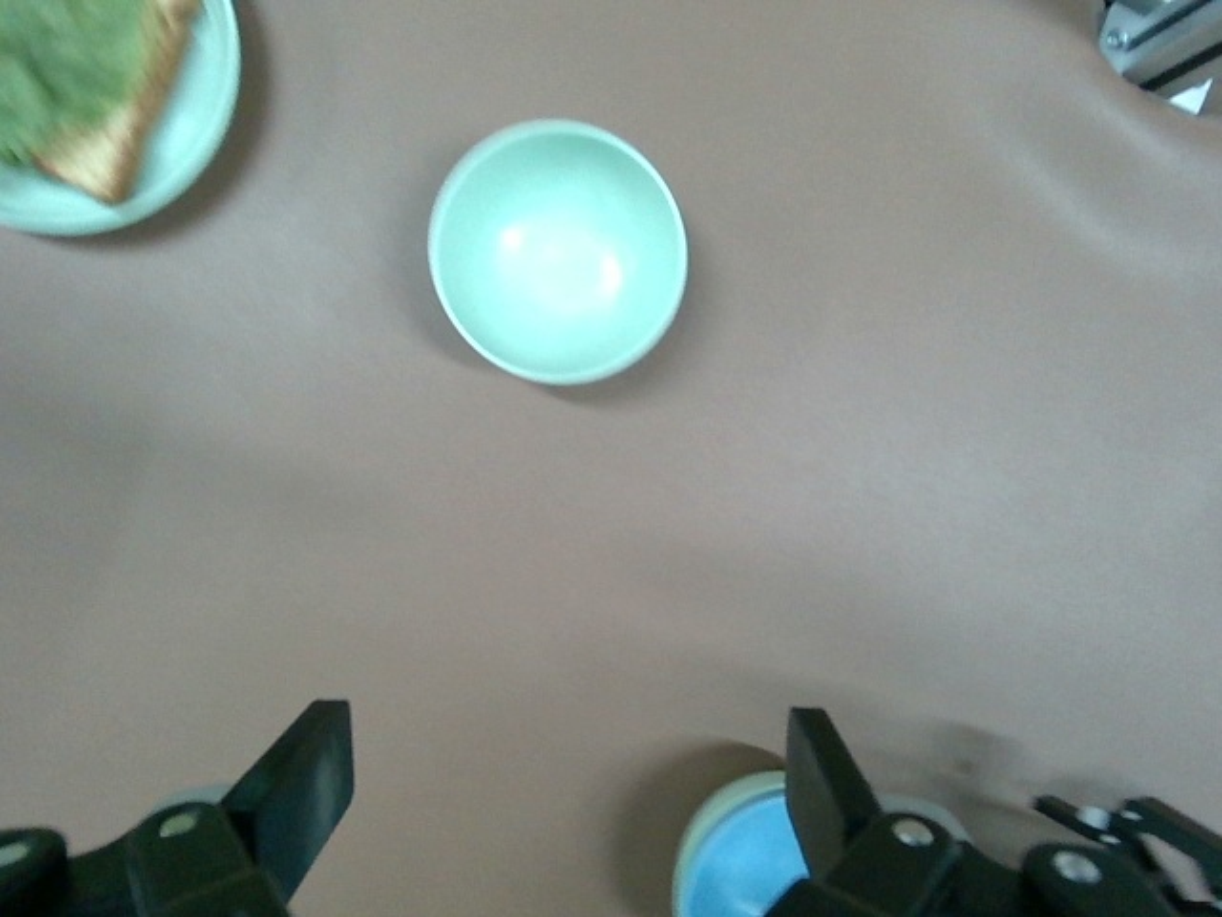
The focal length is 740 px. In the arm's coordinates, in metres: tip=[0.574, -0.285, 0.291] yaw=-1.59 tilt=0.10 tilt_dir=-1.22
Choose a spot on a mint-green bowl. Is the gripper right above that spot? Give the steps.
Mint-green bowl: pixel (558, 243)
Spot straight below the gripper: (557, 543)
Gap right in the picture ≈ 0.005 m
Gap up in the picture ≈ 0.179 m
Picture right, in the arm's axes = (cos(yaw), sin(yaw)) = (cos(-1.59), sin(-1.59)) = (-0.019, -1.000)
Picture up, in the arm's axes = (-sin(yaw), cos(yaw)) = (1.000, -0.019)
Move = gap right × picture right + gap up × picture up = 0.005 × (-0.019, -1.000) + 0.179 × (1.000, -0.019) = (0.179, -0.008) m
Goal = tip + move = (0.574, -0.285) + (0.179, -0.008) = (0.753, -0.293) m
Length of the move = √(0.179² + (-0.008)²) = 0.179 m
Lined up (within 0.02 m)? 0.179 ≥ 0.02, so no
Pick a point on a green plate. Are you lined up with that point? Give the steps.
Green plate: pixel (41, 205)
Spot straight below the gripper: (557, 543)
Gap right in the picture ≈ -0.281 m
Gap up in the picture ≈ 0.201 m
Picture right, in the arm's axes = (cos(yaw), sin(yaw)) = (cos(-1.59), sin(-1.59)) = (-0.019, -1.000)
Picture up, in the arm's axes = (-sin(yaw), cos(yaw)) = (1.000, -0.019)
Move = gap right × picture right + gap up × picture up = -0.281 × (-0.019, -1.000) + 0.201 × (1.000, -0.019) = (0.206, 0.277) m
Goal = tip + move = (0.574, -0.285) + (0.206, 0.277) = (0.780, -0.008) m
Length of the move = √(0.206² + 0.277²) = 0.345 m
Lined up (within 0.02 m)? 0.345 ≥ 0.02, so no
